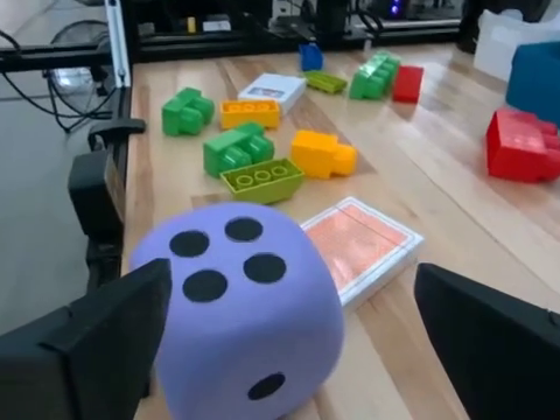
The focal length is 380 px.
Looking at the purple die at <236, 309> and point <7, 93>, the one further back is point <7, 93>.
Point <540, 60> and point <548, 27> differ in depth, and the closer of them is point <540, 60>.
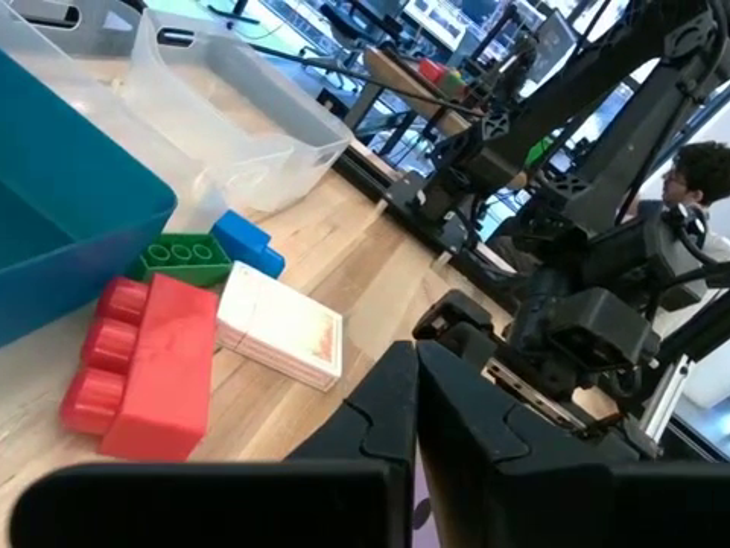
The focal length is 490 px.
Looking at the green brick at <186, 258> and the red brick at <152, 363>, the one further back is the green brick.
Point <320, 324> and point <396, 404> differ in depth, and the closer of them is point <396, 404>.
